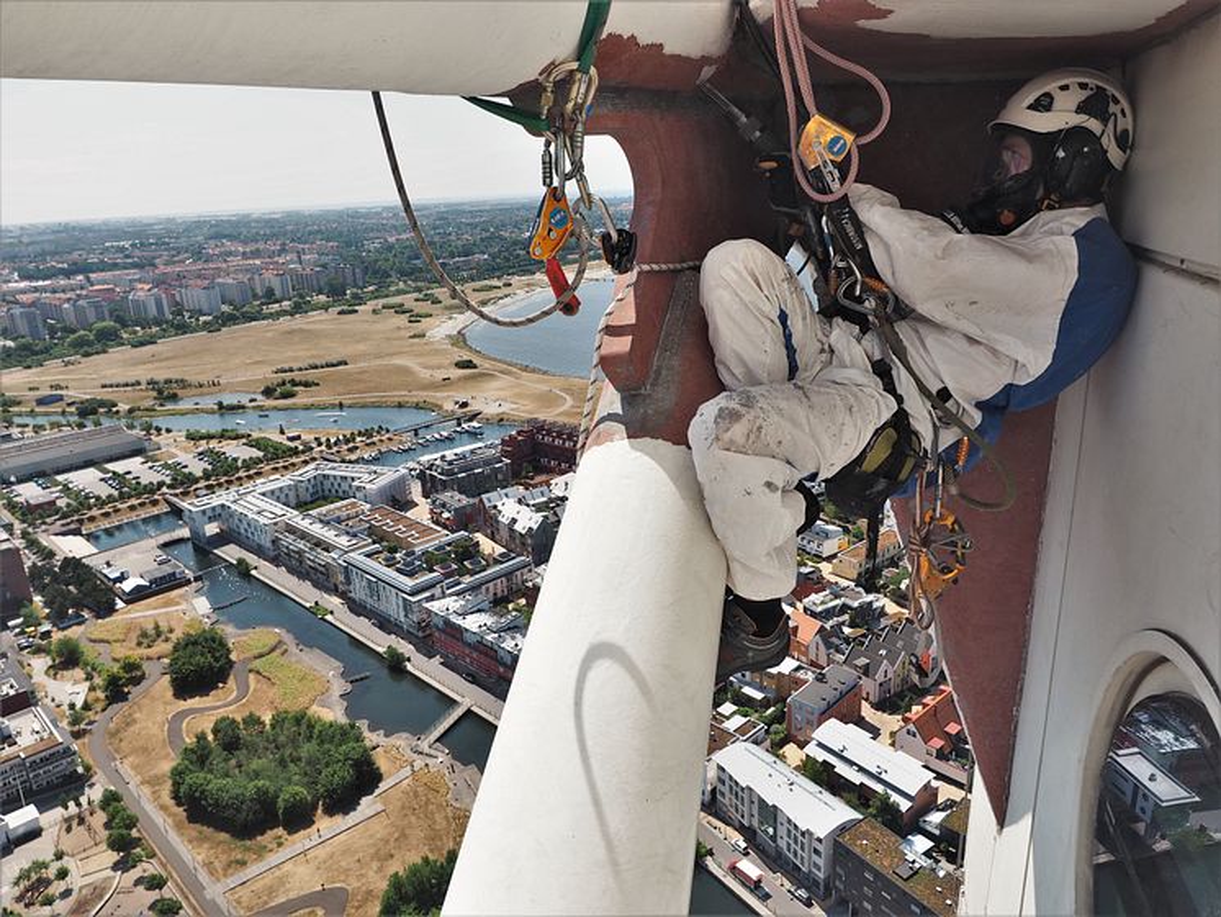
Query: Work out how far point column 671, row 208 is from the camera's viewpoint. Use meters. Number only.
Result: 2.64
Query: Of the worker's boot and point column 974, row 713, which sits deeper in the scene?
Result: point column 974, row 713
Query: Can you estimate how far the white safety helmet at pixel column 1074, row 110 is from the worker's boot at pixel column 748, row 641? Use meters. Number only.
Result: 1.27
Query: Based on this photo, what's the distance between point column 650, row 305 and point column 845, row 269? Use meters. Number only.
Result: 0.41
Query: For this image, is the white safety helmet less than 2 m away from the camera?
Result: No
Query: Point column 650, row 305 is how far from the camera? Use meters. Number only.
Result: 2.54
